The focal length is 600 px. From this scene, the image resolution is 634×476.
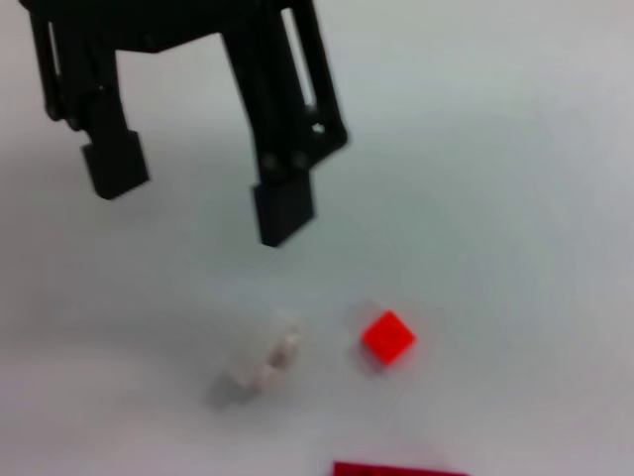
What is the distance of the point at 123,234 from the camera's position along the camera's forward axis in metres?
0.263

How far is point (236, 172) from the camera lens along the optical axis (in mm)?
269

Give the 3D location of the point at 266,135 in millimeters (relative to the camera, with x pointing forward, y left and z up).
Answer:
(151, 11, 27)

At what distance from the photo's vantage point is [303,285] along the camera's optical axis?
251 mm

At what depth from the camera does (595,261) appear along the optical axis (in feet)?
0.804

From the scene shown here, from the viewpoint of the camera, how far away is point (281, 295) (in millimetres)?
250

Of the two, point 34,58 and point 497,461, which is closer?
point 497,461

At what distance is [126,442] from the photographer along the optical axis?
9.31 inches

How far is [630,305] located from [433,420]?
0.090 m

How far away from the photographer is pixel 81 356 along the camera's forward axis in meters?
0.248

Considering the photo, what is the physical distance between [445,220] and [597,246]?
61 mm

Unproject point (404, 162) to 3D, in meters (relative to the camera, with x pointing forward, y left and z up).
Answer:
(0.264, -0.041, 0.035)

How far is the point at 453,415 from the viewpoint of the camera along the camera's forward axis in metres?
0.231

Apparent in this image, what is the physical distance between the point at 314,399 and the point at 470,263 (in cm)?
8.4

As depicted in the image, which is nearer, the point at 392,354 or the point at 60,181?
the point at 392,354

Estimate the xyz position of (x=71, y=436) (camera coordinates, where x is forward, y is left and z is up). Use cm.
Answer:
(23.9, 9.3, -7.6)

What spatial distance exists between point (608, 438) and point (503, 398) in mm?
39

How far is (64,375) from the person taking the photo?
0.246m

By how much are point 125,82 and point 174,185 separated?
0.196ft

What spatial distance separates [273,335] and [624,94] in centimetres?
18.5

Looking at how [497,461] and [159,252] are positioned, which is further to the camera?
[159,252]
